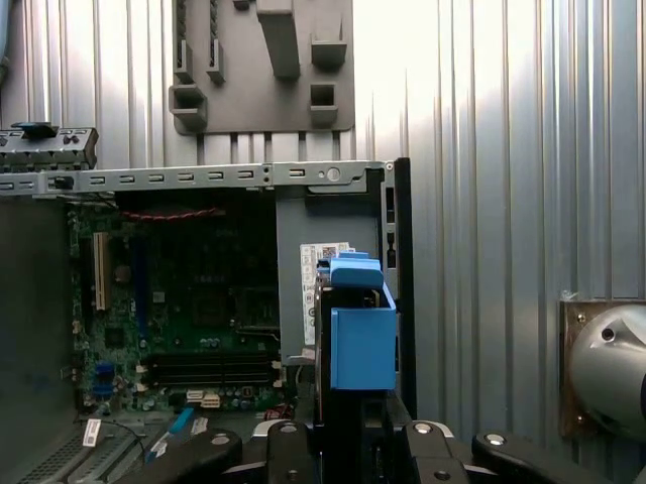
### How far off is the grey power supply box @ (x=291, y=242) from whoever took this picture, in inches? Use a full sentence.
Along the camera's viewing axis, the grey power supply box @ (x=291, y=242) is 12.1 in out.

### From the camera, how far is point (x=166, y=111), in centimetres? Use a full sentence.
From the viewpoint of this photo, point (x=166, y=111) is 46.3 cm away.

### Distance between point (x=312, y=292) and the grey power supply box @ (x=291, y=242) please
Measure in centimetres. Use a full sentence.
Between point (x=312, y=292) and the grey power supply box @ (x=291, y=242), the distance is 4.2 cm.

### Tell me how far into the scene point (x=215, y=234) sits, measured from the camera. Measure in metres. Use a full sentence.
Point (x=215, y=234) appears at a camera distance of 0.444 m.

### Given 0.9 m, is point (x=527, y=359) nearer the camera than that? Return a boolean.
true

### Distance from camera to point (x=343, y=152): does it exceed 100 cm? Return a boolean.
false

